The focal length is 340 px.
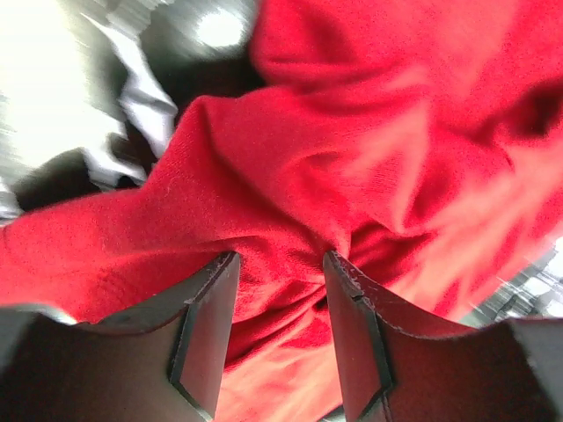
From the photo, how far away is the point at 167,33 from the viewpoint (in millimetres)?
100

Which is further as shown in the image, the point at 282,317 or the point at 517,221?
the point at 517,221

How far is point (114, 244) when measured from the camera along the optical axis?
115 mm

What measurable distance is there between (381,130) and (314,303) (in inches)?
3.32

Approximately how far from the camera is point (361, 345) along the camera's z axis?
8.4 centimetres

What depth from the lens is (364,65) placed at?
11.9 centimetres

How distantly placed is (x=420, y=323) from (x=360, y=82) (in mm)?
84

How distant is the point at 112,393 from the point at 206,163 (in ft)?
0.27

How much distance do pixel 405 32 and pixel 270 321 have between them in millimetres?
125

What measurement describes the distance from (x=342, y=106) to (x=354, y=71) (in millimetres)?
13

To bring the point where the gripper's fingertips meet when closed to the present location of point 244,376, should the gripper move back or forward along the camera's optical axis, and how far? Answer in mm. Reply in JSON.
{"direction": "forward", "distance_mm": 22}

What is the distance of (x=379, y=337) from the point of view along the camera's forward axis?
0.07 meters

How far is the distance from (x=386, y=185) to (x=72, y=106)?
0.11 meters

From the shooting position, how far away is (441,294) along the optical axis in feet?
0.69

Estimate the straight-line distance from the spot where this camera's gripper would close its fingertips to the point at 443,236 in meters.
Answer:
0.09

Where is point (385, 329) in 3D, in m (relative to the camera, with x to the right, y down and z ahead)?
(0.020, 0.023, 0.067)

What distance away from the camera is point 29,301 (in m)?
0.12

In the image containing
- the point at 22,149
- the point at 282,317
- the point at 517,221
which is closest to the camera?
the point at 22,149

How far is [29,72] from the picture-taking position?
0.308ft

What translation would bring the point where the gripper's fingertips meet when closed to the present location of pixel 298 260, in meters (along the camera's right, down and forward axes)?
(0.008, -0.001, -0.011)

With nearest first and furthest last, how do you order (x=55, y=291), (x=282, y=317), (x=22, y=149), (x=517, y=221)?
(x=22, y=149) < (x=55, y=291) < (x=282, y=317) < (x=517, y=221)

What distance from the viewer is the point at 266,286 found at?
140mm

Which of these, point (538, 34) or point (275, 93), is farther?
point (538, 34)

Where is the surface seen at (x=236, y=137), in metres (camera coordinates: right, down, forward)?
(-0.016, -0.026, 0.116)

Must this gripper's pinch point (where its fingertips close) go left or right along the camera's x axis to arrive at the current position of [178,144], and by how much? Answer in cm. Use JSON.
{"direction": "left", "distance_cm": 3.3}

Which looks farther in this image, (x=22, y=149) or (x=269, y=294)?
(x=269, y=294)

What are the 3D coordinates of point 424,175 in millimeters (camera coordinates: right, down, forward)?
(63, -17, 153)
